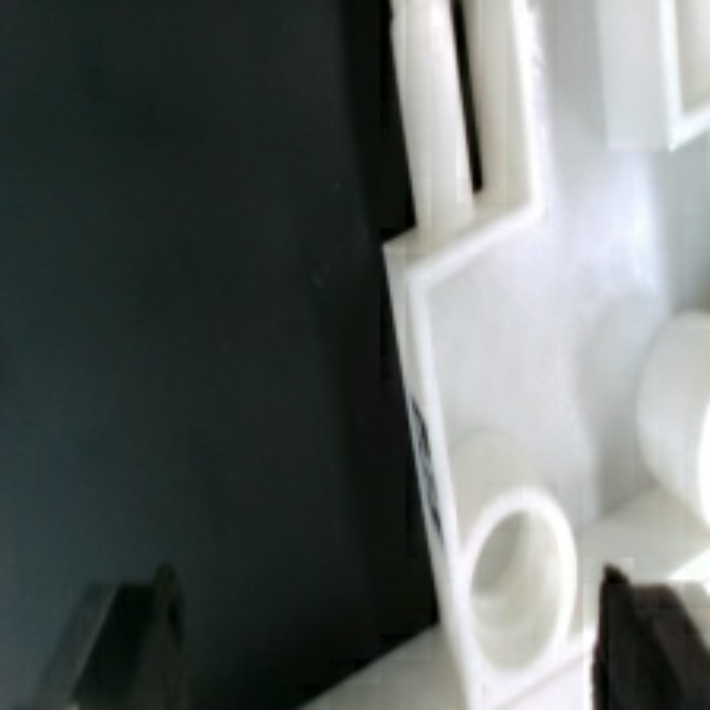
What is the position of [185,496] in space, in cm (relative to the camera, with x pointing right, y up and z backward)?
(-5.1, -2.4, -14.6)

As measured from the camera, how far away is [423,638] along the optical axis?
6.30 inches

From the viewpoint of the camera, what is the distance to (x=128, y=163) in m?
0.13

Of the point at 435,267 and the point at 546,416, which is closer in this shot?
the point at 435,267

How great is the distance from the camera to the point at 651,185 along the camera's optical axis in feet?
0.49

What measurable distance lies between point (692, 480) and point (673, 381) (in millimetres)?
16

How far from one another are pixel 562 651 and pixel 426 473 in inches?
1.86

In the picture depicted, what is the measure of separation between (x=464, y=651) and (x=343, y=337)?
0.06 metres

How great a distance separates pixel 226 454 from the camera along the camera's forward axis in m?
0.15

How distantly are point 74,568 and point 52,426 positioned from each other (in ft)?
0.08

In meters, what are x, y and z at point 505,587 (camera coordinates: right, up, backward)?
(0.046, -0.042, -0.158)

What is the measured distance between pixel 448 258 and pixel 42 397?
111mm

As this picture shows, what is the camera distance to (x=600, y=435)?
0.16 metres

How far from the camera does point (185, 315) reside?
140 mm

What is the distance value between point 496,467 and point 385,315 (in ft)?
0.13

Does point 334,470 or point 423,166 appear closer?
point 423,166

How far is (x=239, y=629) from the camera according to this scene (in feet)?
0.50

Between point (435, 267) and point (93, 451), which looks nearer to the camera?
point (435, 267)

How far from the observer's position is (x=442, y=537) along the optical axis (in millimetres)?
130

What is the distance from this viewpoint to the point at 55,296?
135mm

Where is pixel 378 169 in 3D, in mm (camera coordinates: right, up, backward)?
(5, 29, -141)
